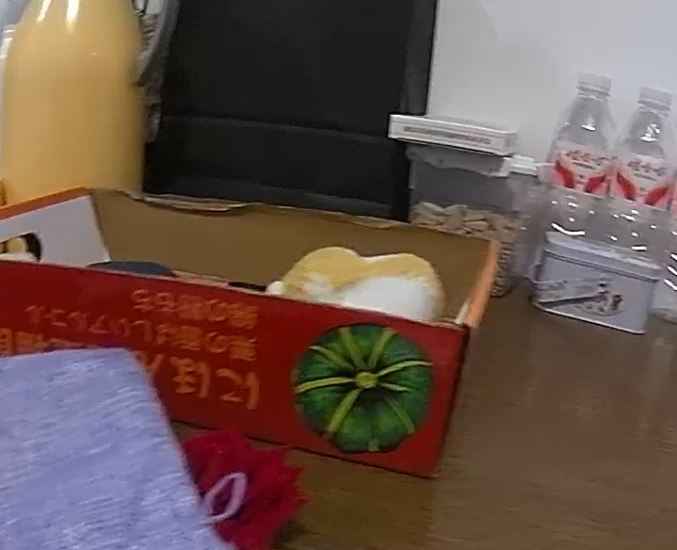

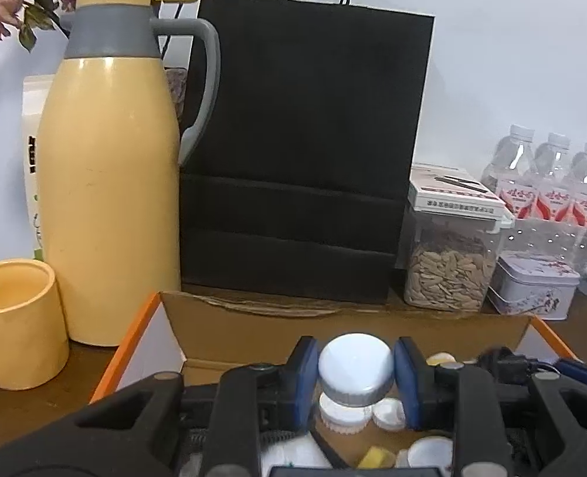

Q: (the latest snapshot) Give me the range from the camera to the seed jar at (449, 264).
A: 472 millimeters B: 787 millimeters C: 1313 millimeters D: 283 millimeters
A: A: 472 millimeters
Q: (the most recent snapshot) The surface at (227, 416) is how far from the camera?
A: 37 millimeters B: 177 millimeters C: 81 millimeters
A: C: 81 millimeters
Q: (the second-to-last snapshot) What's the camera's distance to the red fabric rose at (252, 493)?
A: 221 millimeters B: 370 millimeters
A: A: 221 millimeters
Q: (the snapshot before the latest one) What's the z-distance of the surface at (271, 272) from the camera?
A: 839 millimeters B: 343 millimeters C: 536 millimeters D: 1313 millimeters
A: C: 536 millimeters
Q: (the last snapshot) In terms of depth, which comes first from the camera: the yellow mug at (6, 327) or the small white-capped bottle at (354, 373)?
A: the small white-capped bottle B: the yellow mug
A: A: the small white-capped bottle
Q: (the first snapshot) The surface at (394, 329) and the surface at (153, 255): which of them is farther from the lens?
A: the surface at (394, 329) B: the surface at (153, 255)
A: B: the surface at (153, 255)
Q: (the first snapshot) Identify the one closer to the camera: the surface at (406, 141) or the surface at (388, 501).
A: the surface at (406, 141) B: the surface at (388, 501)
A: B: the surface at (388, 501)
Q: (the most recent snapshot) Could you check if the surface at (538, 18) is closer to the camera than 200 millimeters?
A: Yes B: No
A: B: No
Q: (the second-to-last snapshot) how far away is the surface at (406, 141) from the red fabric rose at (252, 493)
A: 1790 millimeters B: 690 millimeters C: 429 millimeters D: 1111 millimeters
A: C: 429 millimeters
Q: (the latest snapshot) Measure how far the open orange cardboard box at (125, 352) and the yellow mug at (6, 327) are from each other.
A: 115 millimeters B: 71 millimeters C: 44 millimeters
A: A: 115 millimeters
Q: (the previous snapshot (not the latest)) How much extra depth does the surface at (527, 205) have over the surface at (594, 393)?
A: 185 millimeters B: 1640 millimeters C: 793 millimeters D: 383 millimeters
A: A: 185 millimeters
